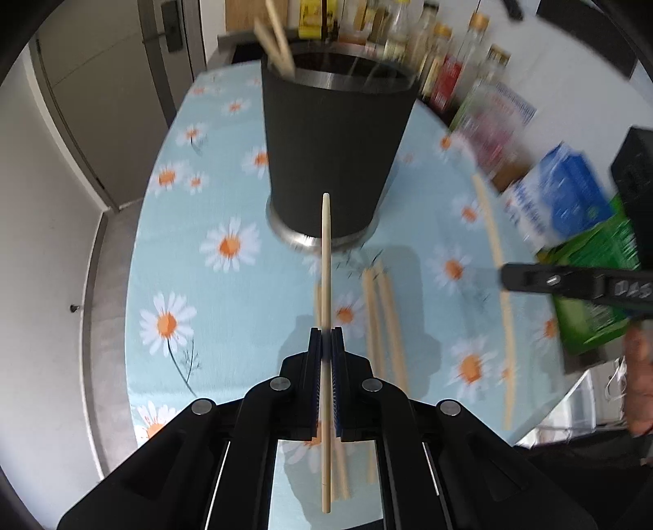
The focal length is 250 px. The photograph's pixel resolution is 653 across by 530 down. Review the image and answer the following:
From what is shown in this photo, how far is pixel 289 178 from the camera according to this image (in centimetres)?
17.7

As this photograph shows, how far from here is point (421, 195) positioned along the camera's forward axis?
0.963ft

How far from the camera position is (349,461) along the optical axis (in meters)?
0.162

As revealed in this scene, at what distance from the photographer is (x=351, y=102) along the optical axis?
111 millimetres

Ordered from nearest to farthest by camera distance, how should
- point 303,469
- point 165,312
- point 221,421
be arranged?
point 221,421 < point 303,469 < point 165,312

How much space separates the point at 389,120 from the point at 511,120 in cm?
23.7

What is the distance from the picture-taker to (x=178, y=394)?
0.171 meters

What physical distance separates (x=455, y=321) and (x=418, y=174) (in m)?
0.202

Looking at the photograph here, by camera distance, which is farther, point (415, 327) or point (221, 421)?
point (415, 327)

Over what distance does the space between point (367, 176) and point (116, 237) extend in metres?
1.740

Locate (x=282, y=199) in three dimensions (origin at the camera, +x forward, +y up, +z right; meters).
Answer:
(0.208, 0.063, -0.039)

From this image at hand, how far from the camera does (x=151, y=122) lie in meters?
0.894

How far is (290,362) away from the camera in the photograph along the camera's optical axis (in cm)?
9.6

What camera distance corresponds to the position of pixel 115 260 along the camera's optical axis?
1130mm

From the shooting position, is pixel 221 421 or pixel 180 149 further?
pixel 180 149

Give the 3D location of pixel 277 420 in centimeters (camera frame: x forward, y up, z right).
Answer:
(6.9, -4.7, -1.6)

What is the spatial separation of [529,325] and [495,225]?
5.43 inches

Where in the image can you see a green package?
(586, 326)
